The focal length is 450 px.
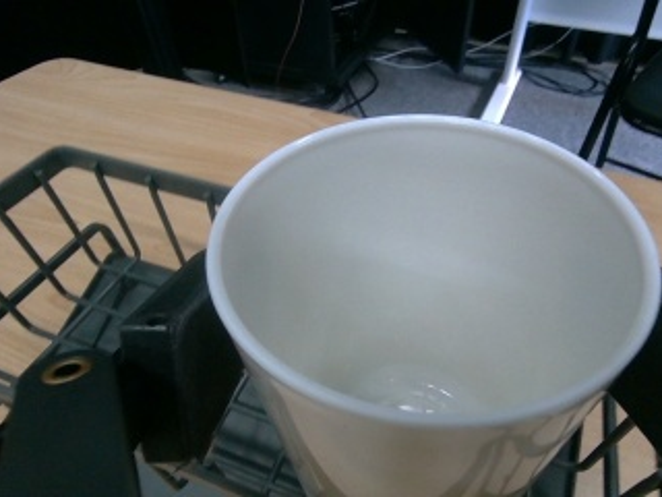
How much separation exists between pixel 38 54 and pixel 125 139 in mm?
978

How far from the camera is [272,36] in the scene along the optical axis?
1342 mm

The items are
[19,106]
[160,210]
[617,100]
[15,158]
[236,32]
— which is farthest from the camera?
[236,32]

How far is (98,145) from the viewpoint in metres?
0.386

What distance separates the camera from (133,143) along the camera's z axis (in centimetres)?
38.5

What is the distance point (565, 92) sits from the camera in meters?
1.719

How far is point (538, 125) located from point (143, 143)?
5.023 feet

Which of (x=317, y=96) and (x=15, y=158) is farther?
(x=317, y=96)

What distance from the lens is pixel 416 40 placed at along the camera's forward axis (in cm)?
198.0

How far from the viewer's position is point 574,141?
4.868 ft

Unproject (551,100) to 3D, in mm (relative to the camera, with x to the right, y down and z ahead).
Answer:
(860, -577, 1681)

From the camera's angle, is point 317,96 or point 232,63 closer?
point 232,63

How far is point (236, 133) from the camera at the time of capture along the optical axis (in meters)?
0.388

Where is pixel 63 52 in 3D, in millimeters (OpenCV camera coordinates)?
(-672, -494, 1186)

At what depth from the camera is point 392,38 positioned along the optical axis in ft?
6.515

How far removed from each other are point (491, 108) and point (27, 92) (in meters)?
1.481

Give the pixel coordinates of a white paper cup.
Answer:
[427, 311]

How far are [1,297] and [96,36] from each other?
51.57 inches
